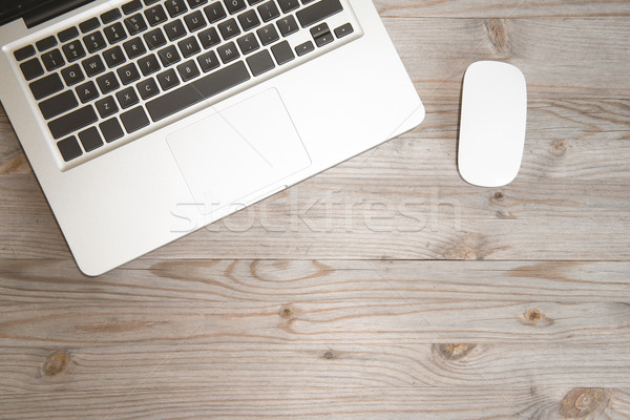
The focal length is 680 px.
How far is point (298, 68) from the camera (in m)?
0.599
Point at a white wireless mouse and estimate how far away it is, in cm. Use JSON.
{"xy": [492, 124], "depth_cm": 62.6}
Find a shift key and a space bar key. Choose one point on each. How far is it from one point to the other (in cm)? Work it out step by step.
Shift key: pixel (72, 122), depth ≈ 57.6 cm
Space bar key: pixel (197, 91), depth ≈ 58.8 cm
Offset in the image plane ≈ 10.7 cm
Depth offset = 58.8 − 57.6 = 1.2 cm
Total distance = √(offset in the image plane² + depth offset²) = √(10.7² + 1.2²) = 10.8 cm
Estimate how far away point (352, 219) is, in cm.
63.0
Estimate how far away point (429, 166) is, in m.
0.635
